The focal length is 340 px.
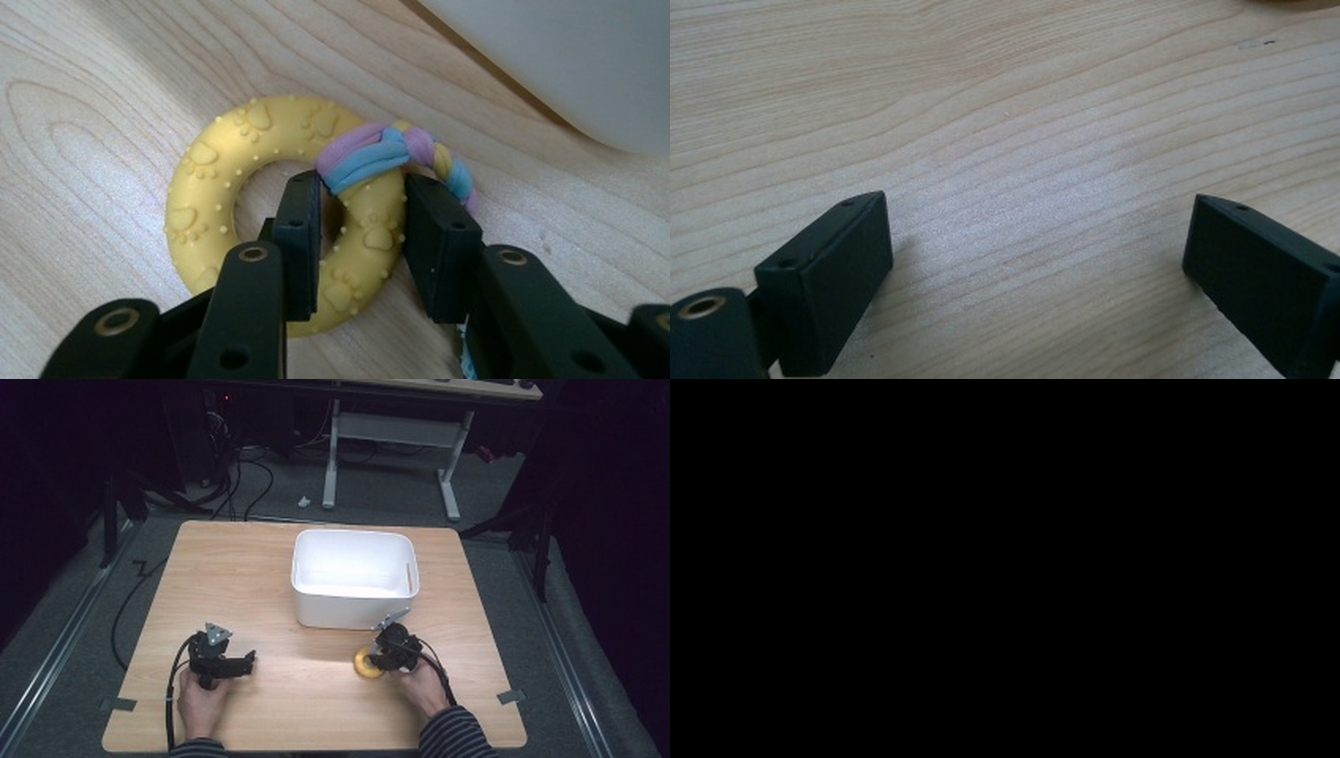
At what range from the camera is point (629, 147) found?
0.099 meters

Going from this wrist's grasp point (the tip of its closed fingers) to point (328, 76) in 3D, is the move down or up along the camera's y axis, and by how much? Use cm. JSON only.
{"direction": "up", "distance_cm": 4.5}

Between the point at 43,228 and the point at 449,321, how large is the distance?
0.416 ft

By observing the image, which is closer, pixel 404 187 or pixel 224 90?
pixel 404 187

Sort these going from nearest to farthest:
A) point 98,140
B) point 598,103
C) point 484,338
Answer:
point 484,338 → point 598,103 → point 98,140

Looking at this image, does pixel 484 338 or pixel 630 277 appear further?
pixel 630 277

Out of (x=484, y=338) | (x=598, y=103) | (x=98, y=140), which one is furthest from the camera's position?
(x=98, y=140)

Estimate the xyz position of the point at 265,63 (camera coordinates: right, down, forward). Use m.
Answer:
(-0.023, -0.043, 0.118)

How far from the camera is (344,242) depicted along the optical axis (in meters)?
0.086

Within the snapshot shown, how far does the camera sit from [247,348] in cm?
4.9

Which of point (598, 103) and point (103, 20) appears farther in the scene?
point (103, 20)

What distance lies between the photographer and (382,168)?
8.3 cm

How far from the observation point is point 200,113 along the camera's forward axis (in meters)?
0.116

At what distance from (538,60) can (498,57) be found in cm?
1.2

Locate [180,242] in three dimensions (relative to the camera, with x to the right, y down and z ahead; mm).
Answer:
(-37, 13, 84)

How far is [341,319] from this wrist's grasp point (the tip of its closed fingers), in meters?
0.038

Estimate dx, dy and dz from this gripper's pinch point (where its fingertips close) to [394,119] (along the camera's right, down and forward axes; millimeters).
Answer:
(11, -30, 3)

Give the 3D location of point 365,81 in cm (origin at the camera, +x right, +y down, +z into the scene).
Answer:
(1.1, -3.7, 11.7)

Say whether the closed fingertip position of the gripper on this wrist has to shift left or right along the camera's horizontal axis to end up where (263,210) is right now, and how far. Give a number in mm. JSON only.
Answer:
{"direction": "left", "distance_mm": 32}

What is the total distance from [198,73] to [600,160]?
139mm

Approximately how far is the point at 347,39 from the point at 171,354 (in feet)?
0.348

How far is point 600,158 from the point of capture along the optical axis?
0.372ft

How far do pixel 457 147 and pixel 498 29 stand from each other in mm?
37

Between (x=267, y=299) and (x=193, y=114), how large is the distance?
0.267 feet

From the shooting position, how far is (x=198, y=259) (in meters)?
0.083

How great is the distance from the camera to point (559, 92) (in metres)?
0.096

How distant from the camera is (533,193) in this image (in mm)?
112
